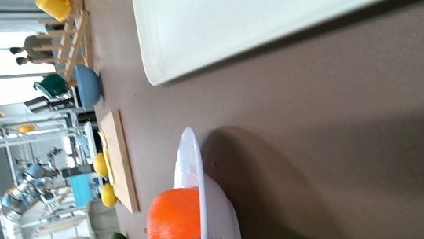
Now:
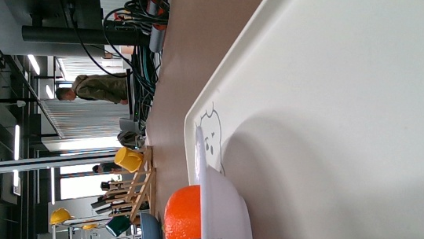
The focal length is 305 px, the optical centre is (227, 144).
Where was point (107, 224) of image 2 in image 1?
[39, 84]
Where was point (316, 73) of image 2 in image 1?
out of view
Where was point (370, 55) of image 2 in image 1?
out of view
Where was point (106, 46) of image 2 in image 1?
out of view
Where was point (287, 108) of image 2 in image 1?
out of view
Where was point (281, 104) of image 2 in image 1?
out of view
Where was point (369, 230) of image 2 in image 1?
out of view
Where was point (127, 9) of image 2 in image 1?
out of view
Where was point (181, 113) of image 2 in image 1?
out of view
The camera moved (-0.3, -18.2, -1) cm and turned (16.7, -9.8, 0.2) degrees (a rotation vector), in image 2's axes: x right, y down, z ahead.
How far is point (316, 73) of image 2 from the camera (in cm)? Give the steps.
Match in image 1: out of view, so can't triangulate
Estimated depth ≈ 15.9 cm
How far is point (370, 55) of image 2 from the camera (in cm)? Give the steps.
Match in image 1: out of view, so can't triangulate
Estimated depth ≈ 12.4 cm
